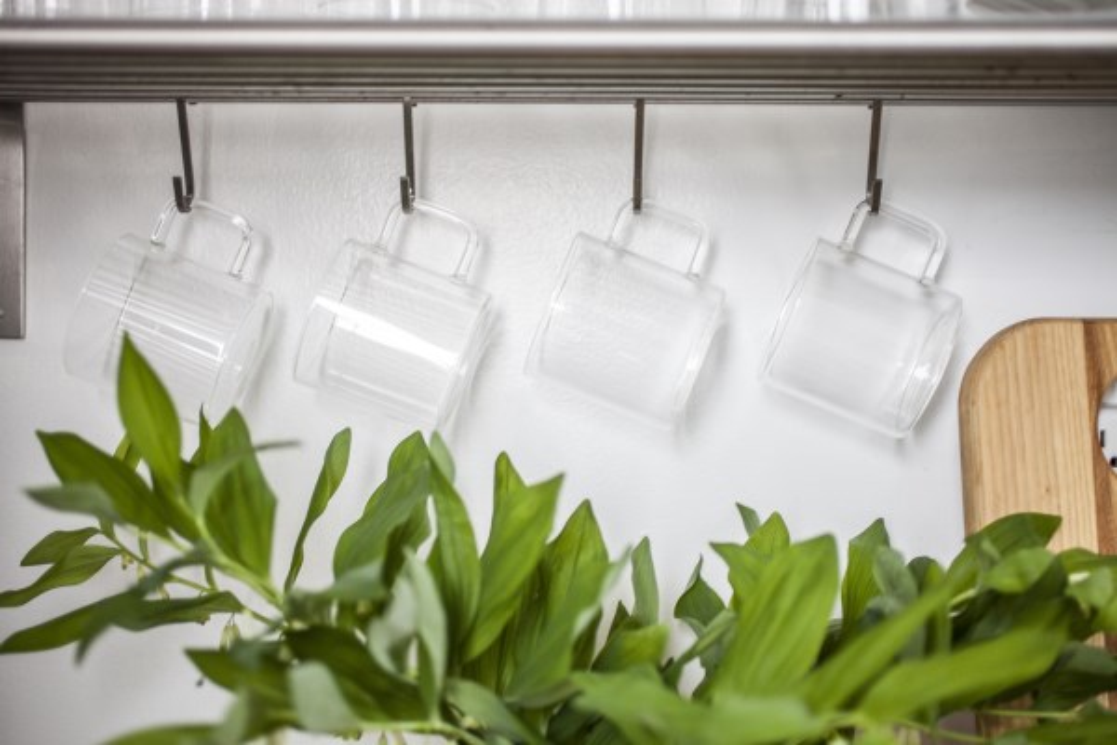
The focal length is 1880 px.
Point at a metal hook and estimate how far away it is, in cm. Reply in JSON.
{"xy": [187, 162], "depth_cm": 101.7}
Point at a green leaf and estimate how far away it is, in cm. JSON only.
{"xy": [965, 673], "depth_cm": 75.9}
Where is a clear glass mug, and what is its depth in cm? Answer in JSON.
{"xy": [868, 325], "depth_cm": 97.3}
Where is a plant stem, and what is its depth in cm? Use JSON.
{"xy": [183, 580], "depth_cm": 91.8}
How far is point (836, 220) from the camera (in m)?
1.028
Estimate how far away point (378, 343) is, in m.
0.969
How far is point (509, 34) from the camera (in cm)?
87.9
